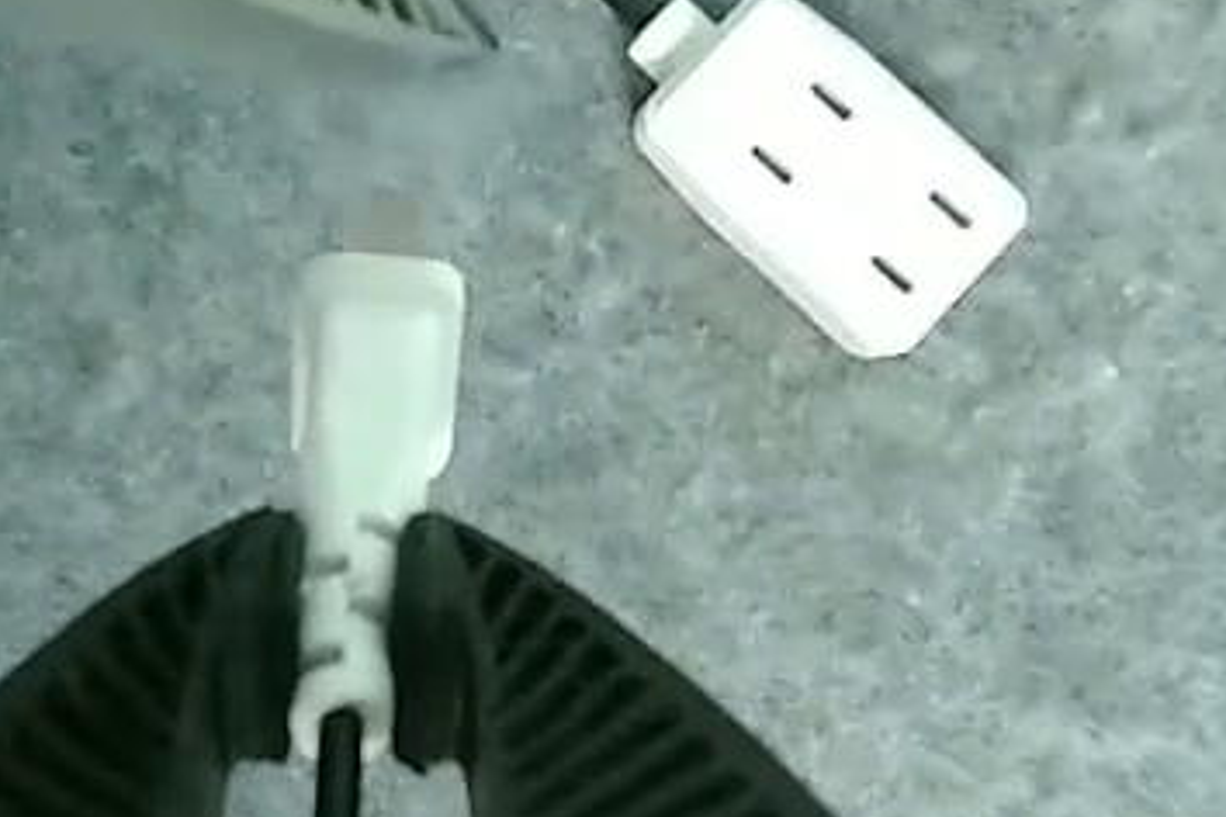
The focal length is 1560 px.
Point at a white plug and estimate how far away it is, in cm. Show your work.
Location: (777, 126)
Opposite edges: (656, 17), (960, 295)
Apparent size = sqrt((960 - 656)**2 + (295 - 17)**2) = 412 px
Real size ~ 5.6 cm
Depth = focal length * real size / apparent size = 1560 * 5.6 / 412 = 21.2 cm
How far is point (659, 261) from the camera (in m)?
0.23
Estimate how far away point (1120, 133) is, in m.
0.23
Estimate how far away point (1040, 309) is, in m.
0.23
